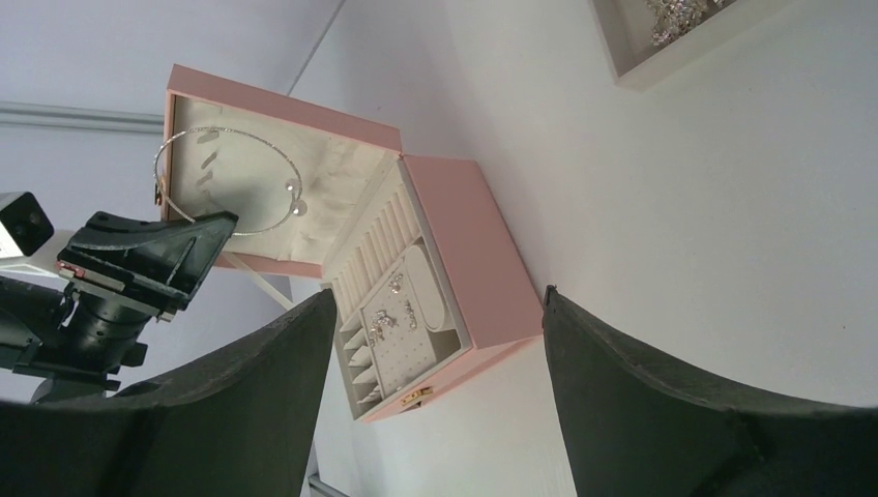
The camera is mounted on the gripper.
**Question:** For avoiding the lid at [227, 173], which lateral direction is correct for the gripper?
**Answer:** Right

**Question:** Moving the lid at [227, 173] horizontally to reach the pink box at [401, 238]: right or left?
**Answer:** Right

